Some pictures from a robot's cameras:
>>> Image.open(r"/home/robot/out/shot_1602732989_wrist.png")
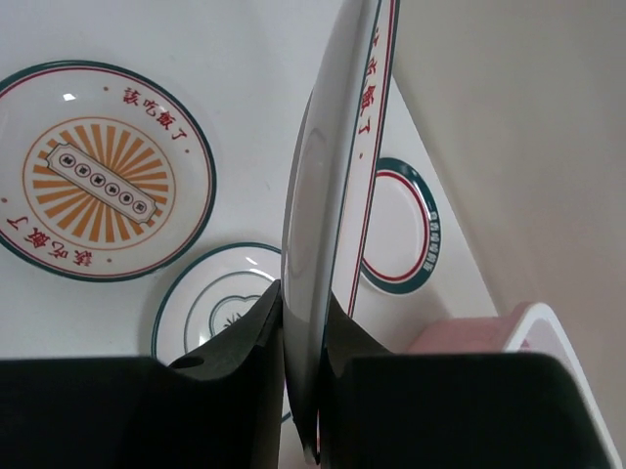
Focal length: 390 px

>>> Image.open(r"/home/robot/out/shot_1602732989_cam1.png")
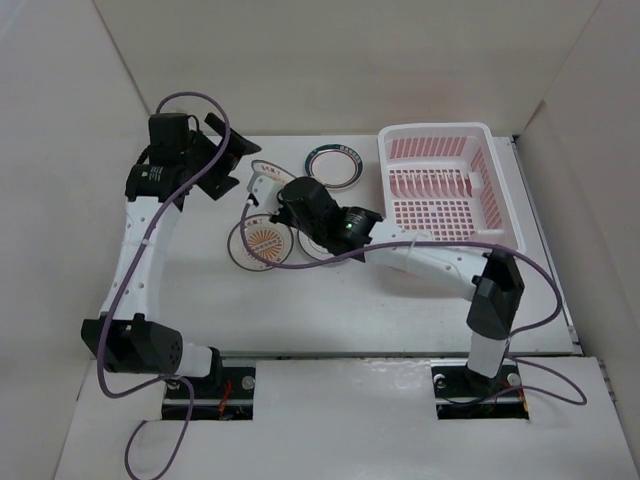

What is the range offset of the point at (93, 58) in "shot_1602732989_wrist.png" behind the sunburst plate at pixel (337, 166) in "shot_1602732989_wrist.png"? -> about 229 millimeters
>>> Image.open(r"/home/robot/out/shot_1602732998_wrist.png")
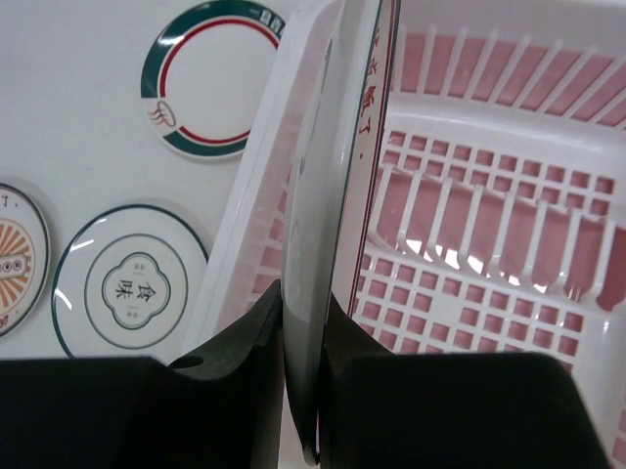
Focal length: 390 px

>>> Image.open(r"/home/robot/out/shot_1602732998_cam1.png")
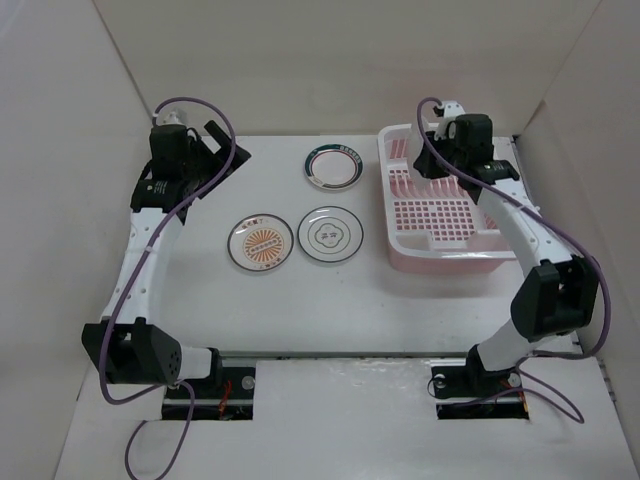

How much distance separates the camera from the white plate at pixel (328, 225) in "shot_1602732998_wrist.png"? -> about 96 millimeters
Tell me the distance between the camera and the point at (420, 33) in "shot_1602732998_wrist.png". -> about 266 millimeters
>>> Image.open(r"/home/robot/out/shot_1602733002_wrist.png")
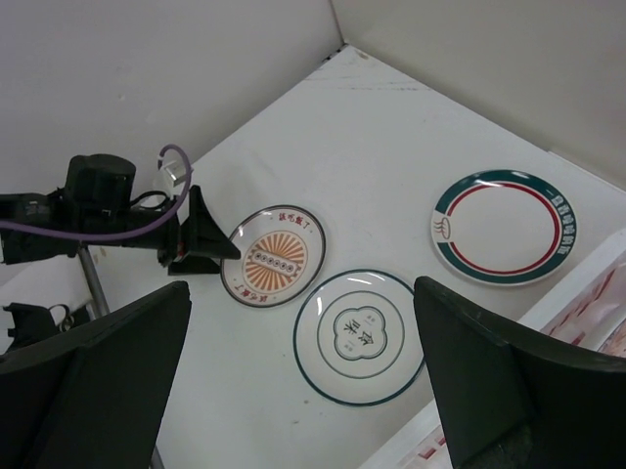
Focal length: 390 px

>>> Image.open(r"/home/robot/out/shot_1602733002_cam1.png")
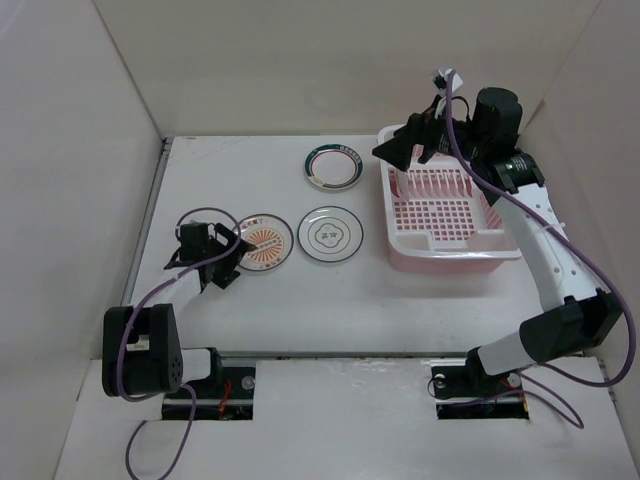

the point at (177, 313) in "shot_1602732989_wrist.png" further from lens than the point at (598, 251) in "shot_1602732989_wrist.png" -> no
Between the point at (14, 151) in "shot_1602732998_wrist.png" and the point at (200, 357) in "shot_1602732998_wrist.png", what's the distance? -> about 514 millimeters
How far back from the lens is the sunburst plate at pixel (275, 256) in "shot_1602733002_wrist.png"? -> about 616 millimeters
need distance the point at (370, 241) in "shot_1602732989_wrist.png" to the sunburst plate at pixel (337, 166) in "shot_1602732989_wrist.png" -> about 391 millimeters
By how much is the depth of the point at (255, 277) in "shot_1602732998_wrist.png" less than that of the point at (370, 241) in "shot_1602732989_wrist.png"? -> 218 millimeters
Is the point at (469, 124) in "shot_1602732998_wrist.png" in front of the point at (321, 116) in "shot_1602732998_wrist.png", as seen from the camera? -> no
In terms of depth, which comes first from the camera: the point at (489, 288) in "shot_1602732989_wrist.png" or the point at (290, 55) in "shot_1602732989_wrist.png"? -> the point at (290, 55) in "shot_1602732989_wrist.png"
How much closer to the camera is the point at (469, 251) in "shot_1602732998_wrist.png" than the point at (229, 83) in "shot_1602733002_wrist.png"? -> 464 millimeters
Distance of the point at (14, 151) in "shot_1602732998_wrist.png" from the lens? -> about 449 millimeters
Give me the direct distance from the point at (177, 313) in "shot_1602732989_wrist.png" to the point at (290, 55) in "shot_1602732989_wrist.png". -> about 311 millimeters
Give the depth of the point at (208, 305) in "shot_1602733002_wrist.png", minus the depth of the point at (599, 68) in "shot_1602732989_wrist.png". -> 217 millimeters
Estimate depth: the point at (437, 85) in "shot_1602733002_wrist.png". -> about 685 millimeters
